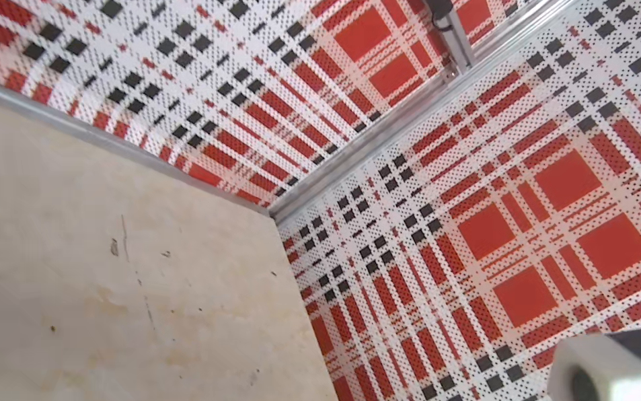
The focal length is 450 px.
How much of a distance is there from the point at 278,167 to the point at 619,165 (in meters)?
0.559

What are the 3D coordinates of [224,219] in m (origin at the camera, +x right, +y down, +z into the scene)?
(-0.157, 0.031, 0.755)

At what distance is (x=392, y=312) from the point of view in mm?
792

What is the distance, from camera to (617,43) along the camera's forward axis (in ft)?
2.349

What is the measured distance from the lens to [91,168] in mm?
569

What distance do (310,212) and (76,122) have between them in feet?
1.508

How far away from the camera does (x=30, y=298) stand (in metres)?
0.413

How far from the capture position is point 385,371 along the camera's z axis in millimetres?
772

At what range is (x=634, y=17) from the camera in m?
0.711

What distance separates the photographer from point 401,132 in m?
0.869

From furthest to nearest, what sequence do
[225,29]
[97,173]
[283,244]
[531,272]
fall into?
[283,244] > [531,272] > [225,29] > [97,173]

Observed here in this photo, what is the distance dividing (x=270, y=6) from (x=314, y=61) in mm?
119

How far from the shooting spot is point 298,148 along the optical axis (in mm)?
854

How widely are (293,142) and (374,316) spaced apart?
330 millimetres

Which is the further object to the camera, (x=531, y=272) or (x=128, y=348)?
(x=531, y=272)

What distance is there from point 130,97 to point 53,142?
0.137 m

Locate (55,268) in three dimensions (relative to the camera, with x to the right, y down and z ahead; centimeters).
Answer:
(-26.1, 6.4, 45.1)

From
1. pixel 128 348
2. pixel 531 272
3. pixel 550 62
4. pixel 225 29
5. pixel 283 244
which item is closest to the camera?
pixel 128 348

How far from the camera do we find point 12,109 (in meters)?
0.525

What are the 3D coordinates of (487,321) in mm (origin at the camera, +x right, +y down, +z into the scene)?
(266, 182, 708)

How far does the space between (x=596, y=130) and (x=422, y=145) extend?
0.914 feet

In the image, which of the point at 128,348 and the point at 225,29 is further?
the point at 225,29

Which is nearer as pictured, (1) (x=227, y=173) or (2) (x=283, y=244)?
(1) (x=227, y=173)
